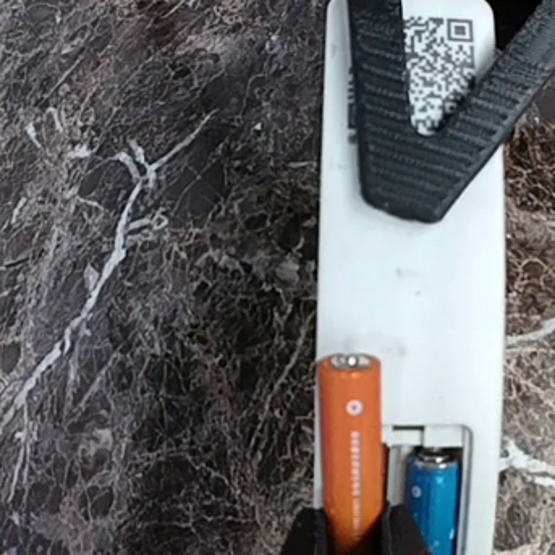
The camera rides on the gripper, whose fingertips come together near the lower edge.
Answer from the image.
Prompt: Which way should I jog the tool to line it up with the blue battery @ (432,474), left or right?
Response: Right

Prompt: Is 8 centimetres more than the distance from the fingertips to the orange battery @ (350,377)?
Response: Yes

